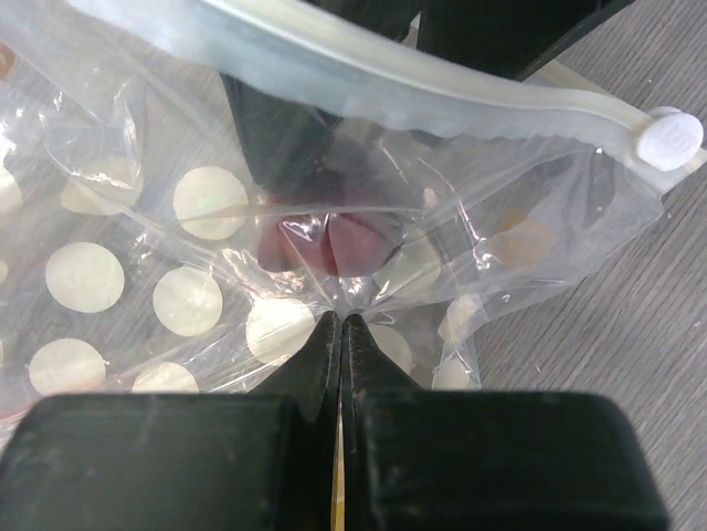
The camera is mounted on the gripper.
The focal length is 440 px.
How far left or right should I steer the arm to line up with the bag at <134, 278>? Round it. 9 centimeters to the left, roughly.
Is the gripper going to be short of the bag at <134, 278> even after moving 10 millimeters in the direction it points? Yep.
